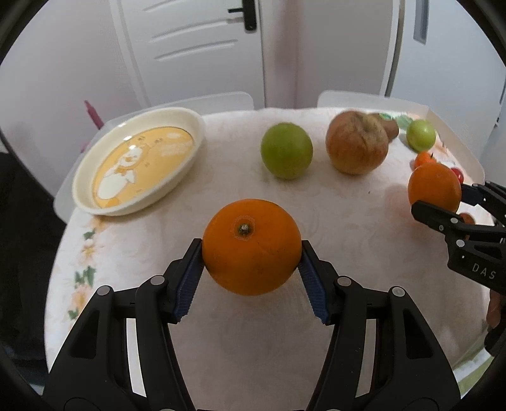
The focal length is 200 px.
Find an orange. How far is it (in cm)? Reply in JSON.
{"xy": [251, 247], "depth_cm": 8.6}
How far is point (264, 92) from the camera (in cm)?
107.4
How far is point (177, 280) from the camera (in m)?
0.071
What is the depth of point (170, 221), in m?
0.177
